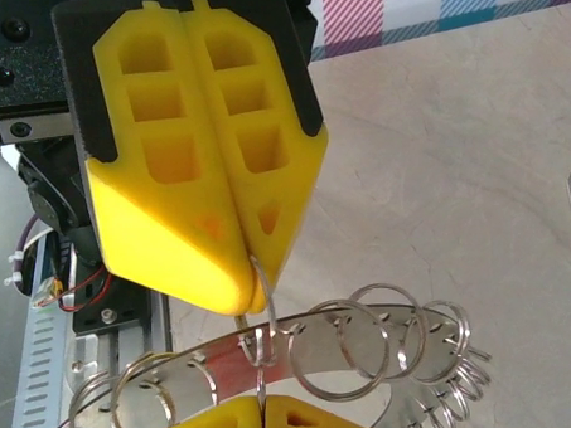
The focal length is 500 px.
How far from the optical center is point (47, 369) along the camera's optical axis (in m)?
0.407

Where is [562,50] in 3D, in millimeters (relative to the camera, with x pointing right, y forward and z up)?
(345, 647, 203)

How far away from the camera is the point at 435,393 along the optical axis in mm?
129

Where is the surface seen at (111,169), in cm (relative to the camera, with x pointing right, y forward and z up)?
(-3.2, 8.9, 0.8)

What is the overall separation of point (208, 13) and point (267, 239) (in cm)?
5.3

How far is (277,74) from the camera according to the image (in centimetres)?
10.9

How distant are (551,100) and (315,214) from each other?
0.311 m

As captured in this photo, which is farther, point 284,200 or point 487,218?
point 487,218

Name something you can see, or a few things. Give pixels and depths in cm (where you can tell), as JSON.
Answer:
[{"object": "keyring", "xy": [381, 340]}, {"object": "red strip", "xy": [230, 373], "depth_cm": 10.5}]

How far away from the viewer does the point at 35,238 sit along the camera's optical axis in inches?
20.09

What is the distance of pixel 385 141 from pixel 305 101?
18.53 inches

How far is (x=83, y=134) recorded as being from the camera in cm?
9.0

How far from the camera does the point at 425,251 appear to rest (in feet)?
1.497

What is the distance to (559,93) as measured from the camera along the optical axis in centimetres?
59.0

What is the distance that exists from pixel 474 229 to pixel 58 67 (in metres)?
0.413

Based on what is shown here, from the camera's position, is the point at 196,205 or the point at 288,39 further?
the point at 288,39

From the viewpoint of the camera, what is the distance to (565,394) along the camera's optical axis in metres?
0.358

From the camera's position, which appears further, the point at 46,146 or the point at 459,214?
the point at 459,214
